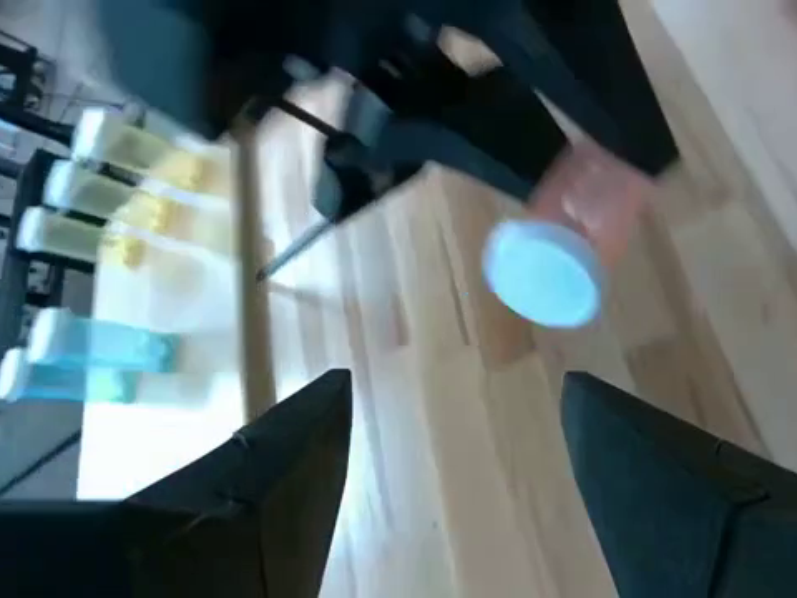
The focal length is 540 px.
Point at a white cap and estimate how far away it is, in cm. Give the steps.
Pixel: (14, 367)
Edges: (6, 401), (19, 350)
Apparent size = √((19 − 6)² + (401 − 350)²) = 53 px
Physical size ≈ 2.7 cm
Depth = focal length × physical size / apparent size = 540 × 2.7 / 53 = 27.5 cm
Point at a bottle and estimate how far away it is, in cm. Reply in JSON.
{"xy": [553, 251], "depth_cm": 10.7}
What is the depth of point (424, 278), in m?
0.377
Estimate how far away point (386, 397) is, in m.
0.376
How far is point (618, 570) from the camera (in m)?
0.085
